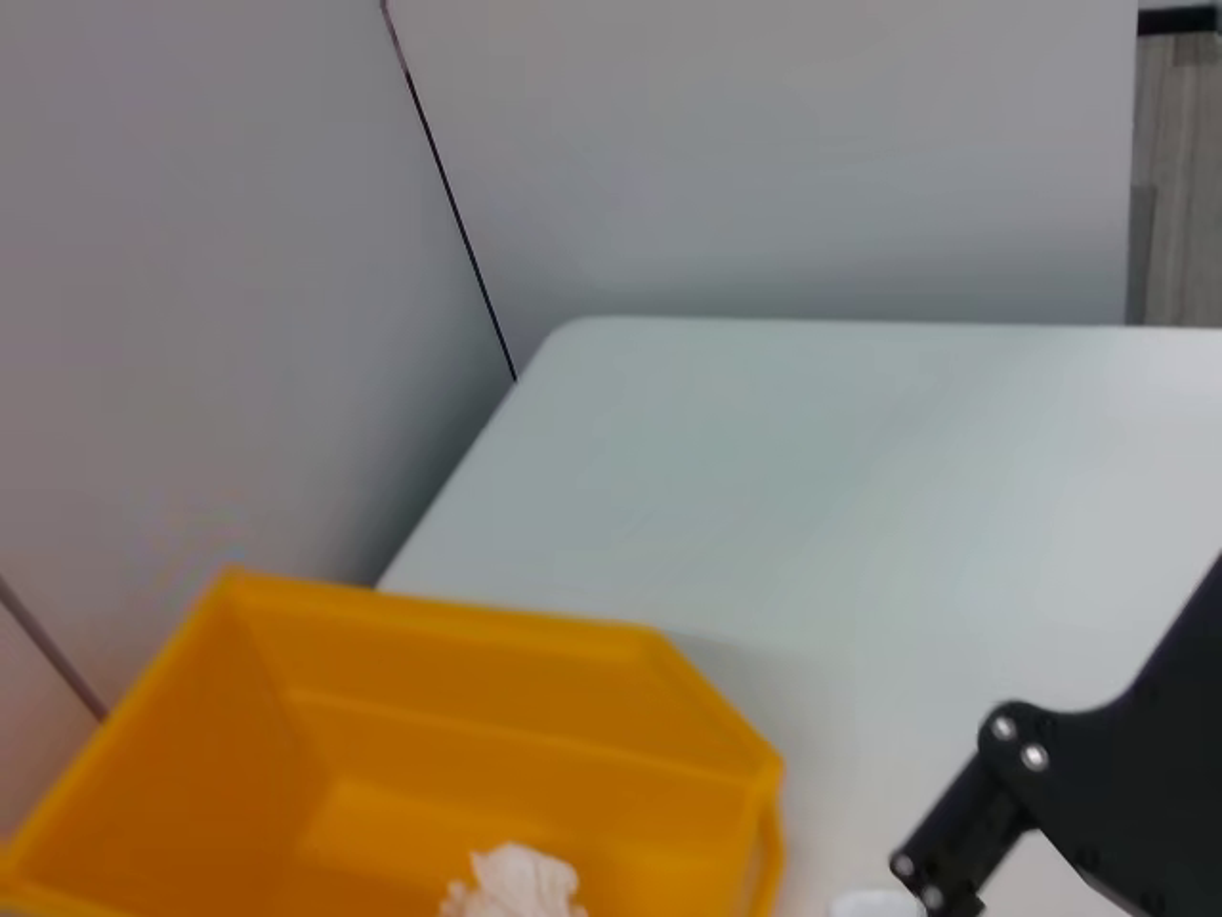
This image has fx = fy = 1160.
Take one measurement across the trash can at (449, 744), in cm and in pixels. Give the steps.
Actual span ≈ 23.2 cm
Edges: (88, 744), (768, 744)
Span in pixels = 768 - 88 = 680 px
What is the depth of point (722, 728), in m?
0.387
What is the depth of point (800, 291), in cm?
72.6
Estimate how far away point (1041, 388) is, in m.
0.593
